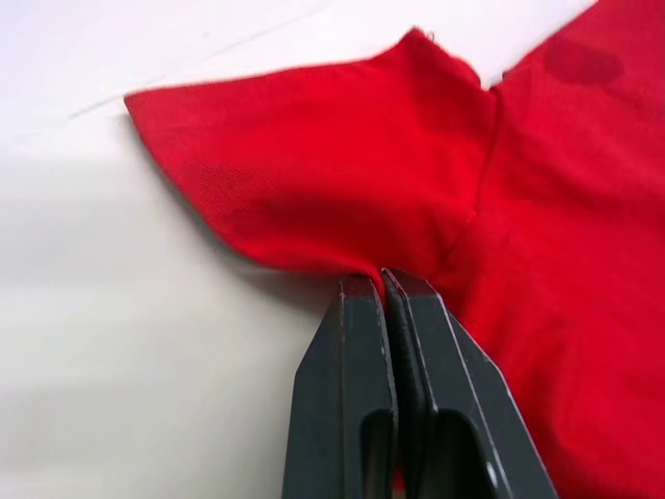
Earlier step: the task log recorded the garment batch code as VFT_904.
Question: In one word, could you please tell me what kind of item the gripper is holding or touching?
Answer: Clothing

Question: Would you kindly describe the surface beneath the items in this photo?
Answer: A plain white surface

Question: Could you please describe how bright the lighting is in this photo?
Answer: Bright, with a washed-out background

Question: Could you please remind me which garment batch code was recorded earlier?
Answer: VFT_904

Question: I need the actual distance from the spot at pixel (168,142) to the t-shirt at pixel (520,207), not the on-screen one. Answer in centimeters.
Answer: 10.0 cm.

